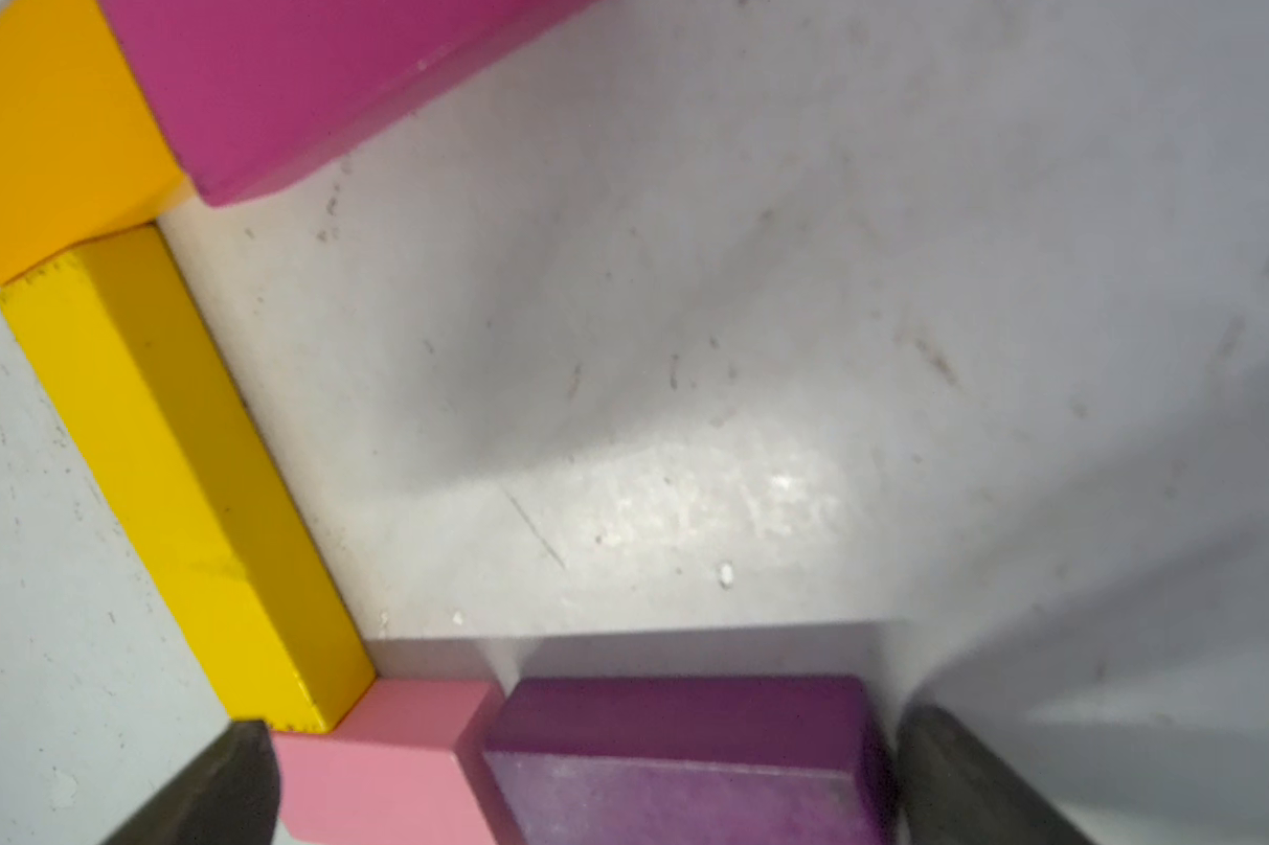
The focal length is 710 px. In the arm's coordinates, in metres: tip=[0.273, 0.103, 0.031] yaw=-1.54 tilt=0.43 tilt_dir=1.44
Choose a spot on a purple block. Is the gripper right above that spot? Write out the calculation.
Purple block: at (703, 792)
Spot straight below the gripper: (638, 651)
Gap right in the picture ~ 0.015 m
Gap up in the picture ~ -0.006 m
Picture right, in the arm's axes = (cos(yaw), sin(yaw)) = (cos(-1.54), sin(-1.54)) = (0.031, -1.000)
Picture up, in the arm's axes = (-sin(yaw), cos(yaw)) = (1.000, 0.031)
Move = gap right * picture right + gap up * picture up = 0.015 * (0.031, -1.000) + (-0.006) * (1.000, 0.031) = (-0.006, -0.015) m
Goal = tip + move = (0.273, 0.103) + (-0.006, -0.015) = (0.267, 0.088) m
Distance to move = sqrt((-0.006)**2 + (-0.015)**2) = 0.016 m
Lined up (within 0.02 m)? 0.016 < 0.02, so yes
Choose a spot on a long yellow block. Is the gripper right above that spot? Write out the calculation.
Long yellow block: at (103, 317)
Spot straight below the gripper: (638, 651)
Gap right in the picture ~ -0.085 m
Gap up in the picture ~ 0.045 m
Picture right, in the arm's axes = (cos(yaw), sin(yaw)) = (cos(-1.54), sin(-1.54)) = (0.031, -1.000)
Picture up, in the arm's axes = (-sin(yaw), cos(yaw)) = (1.000, 0.031)
Move = gap right * picture right + gap up * picture up = -0.085 * (0.031, -1.000) + 0.045 * (1.000, 0.031) = (0.042, 0.086) m
Goal = tip + move = (0.273, 0.103) + (0.042, 0.086) = (0.315, 0.189) m
Distance to move = sqrt(0.042**2 + 0.086**2) = 0.096 m
Lined up (within 0.02 m)? 0.096 >= 0.02, so no
